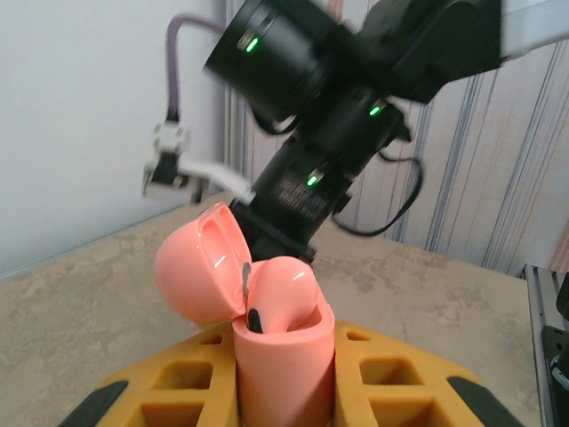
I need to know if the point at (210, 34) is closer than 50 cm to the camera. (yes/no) no
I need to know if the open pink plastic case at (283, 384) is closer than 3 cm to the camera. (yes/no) no
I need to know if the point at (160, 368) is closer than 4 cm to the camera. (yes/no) no
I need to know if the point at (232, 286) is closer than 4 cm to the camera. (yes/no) no
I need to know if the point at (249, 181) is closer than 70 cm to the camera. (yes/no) no
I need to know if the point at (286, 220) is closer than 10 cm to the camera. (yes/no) no
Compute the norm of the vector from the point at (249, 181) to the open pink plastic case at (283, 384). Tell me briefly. Best guess: 94.0 cm.
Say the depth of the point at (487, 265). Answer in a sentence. It's about 72.9 cm away.
